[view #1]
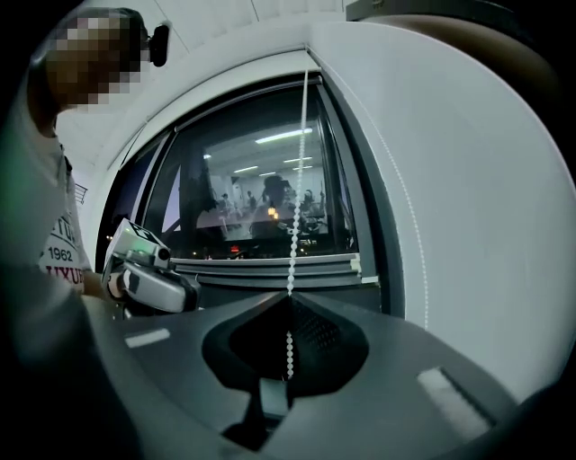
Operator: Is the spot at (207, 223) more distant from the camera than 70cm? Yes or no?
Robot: no
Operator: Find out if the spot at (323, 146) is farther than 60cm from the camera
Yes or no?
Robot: no
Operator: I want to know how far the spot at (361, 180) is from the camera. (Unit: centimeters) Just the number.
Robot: 28.1
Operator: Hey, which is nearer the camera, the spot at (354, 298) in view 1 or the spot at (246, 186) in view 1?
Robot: spot at (354, 298) in view 1
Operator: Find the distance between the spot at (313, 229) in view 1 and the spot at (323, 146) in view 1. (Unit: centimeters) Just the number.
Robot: 24.3
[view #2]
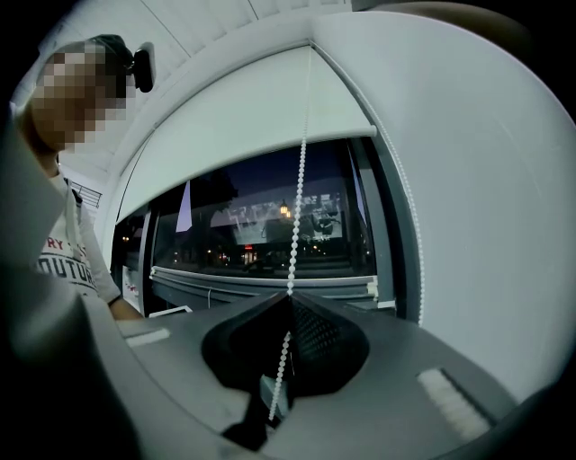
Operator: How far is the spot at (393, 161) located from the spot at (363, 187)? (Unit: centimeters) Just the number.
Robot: 8.4
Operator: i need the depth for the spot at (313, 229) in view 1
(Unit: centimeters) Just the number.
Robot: 29.7
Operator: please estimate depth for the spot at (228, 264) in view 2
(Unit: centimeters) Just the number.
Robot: 34.3
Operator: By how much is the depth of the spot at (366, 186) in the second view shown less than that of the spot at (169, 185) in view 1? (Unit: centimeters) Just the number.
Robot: 21.5
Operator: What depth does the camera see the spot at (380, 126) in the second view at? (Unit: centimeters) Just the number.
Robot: 22.4
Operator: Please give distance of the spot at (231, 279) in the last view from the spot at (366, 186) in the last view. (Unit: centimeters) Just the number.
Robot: 37.7
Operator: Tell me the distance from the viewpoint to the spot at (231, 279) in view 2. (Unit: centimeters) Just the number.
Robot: 30.8
